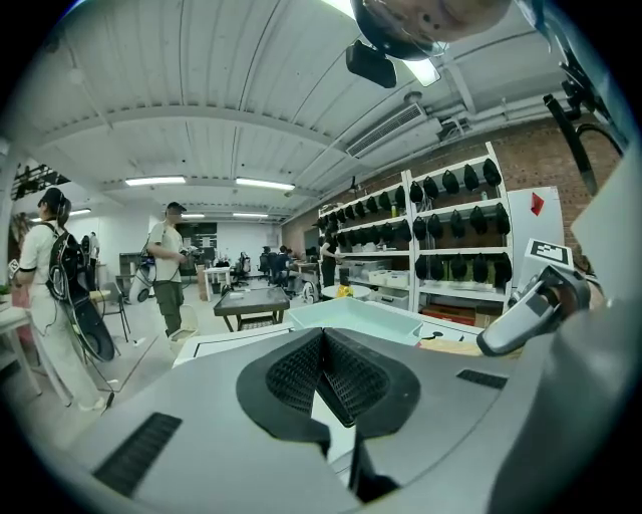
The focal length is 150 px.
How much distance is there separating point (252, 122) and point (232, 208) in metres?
4.08

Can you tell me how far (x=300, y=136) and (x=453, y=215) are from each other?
2.28 meters

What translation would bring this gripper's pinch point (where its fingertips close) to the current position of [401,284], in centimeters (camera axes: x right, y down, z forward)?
(102.2, 31.7, 165.5)

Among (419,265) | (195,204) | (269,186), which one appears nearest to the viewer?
(419,265)

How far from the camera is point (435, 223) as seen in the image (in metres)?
1.38

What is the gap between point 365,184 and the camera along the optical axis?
312.8 cm

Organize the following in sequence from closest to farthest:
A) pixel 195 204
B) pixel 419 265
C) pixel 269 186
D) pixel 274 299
pixel 274 299, pixel 419 265, pixel 269 186, pixel 195 204

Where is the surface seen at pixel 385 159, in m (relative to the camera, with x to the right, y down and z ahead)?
(1.177, -1.733, 2.338)

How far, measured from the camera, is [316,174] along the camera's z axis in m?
3.58

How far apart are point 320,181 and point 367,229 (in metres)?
2.48

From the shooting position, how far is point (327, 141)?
7.197 ft

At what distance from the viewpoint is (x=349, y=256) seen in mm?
2868

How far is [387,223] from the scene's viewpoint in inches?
78.16

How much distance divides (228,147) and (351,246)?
2.95m

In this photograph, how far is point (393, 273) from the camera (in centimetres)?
187.1

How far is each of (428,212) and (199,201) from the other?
6.05 metres

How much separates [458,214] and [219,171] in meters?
4.39

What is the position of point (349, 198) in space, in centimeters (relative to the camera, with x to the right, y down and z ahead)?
(72.4, -140.8, 356.6)

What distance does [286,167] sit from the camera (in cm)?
317.0

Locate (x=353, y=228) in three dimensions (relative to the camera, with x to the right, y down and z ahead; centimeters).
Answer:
(57.7, -46.7, 256.3)

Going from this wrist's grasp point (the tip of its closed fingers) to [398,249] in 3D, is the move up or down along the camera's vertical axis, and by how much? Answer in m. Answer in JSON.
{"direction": "up", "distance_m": 0.143}

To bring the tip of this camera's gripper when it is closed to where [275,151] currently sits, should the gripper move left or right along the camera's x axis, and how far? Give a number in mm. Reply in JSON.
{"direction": "left", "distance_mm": 870}

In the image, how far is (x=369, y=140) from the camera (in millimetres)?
1984

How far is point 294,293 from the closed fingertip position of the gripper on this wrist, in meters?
4.12

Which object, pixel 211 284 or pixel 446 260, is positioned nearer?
pixel 446 260

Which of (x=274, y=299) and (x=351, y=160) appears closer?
(x=274, y=299)

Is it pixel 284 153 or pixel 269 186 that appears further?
pixel 269 186
